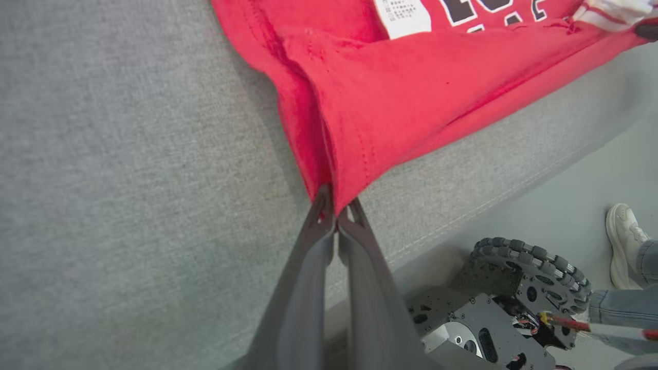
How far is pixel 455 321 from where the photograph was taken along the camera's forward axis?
365 mm

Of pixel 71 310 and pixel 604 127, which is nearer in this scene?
pixel 71 310

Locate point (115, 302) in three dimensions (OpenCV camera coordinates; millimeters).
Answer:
(-84, 50, 96)

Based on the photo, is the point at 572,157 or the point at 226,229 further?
the point at 572,157

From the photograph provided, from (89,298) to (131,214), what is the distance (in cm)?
3.6

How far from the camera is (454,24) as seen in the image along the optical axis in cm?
15.7

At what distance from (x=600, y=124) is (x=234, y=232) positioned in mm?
346

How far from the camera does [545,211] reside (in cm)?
65.5

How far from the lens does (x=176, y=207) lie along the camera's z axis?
0.339 ft

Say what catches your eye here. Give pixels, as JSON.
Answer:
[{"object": "red hem", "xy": [360, 129]}]

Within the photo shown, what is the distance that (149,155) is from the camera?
0.329ft

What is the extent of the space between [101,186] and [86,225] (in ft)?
0.05

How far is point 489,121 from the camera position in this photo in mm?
165

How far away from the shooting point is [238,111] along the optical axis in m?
0.11

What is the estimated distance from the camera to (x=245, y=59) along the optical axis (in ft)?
0.37

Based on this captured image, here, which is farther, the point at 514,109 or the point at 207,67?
the point at 514,109

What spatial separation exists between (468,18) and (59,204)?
23.6 cm

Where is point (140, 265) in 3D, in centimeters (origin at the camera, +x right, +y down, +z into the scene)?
(-7.5, 3.6, 9.9)
